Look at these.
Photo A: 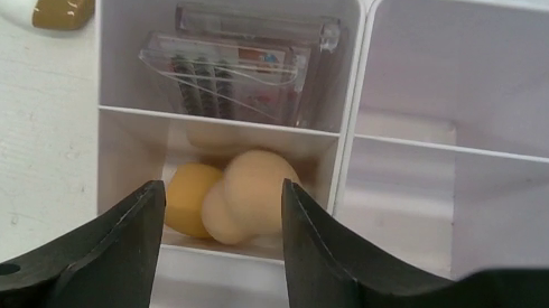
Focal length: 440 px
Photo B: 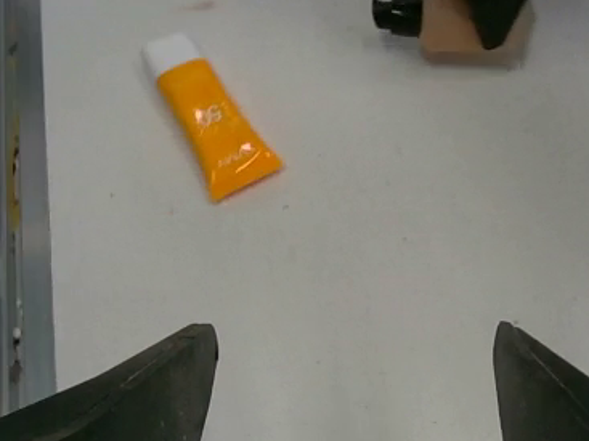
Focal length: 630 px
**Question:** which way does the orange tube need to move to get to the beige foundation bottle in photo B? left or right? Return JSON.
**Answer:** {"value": "right"}

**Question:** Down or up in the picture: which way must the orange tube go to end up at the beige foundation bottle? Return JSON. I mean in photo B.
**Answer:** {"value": "up"}

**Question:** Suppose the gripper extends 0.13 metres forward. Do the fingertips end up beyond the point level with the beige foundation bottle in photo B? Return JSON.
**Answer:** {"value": false}

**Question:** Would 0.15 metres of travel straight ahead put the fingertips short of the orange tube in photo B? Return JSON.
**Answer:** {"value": true}

